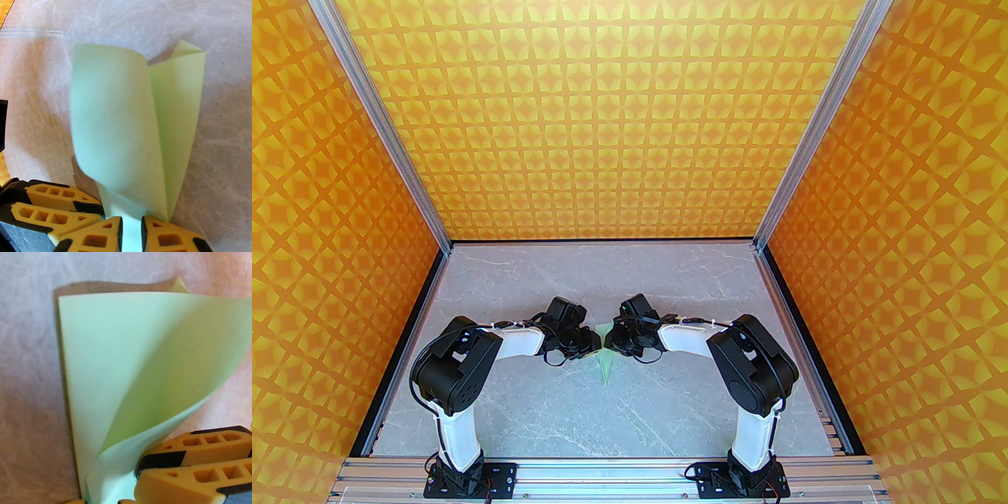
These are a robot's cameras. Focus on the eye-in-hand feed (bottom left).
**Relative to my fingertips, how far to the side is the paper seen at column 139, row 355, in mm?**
About 24 millimeters to the right.

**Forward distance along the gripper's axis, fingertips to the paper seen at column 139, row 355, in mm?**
It's 27 millimeters.

